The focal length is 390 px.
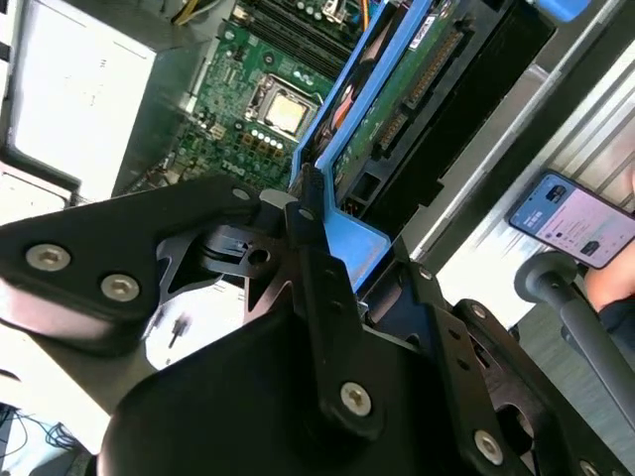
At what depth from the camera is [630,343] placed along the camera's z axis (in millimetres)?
623

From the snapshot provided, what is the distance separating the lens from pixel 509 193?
1.536 feet

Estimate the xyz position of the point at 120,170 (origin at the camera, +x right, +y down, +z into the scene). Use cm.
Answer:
(-14.9, -5.0, 29.7)

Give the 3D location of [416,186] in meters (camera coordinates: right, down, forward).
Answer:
(0.035, -0.017, 0.139)

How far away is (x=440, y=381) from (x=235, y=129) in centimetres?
38.4

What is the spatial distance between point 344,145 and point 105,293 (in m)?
0.115

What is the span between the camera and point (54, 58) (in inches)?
10.07

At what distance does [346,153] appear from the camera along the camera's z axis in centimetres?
15.6

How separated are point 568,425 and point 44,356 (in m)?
0.105

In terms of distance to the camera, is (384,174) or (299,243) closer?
(299,243)

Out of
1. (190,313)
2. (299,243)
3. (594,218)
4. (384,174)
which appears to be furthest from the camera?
(190,313)

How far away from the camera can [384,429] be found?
6.8cm

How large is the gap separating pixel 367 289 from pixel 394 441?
0.240 ft

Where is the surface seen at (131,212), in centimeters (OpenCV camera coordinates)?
(-3.9, -0.5, 8.3)

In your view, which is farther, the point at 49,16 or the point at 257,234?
the point at 49,16

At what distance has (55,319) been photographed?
0.203 ft

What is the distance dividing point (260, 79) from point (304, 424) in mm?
380

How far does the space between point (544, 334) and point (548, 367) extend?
198 mm

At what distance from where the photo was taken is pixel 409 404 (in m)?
0.076

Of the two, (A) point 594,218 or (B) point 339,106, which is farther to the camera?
(A) point 594,218

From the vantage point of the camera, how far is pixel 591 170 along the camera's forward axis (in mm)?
454

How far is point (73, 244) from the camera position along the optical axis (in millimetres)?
70

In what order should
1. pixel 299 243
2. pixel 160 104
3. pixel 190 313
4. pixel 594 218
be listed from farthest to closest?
pixel 190 313 → pixel 594 218 → pixel 160 104 → pixel 299 243
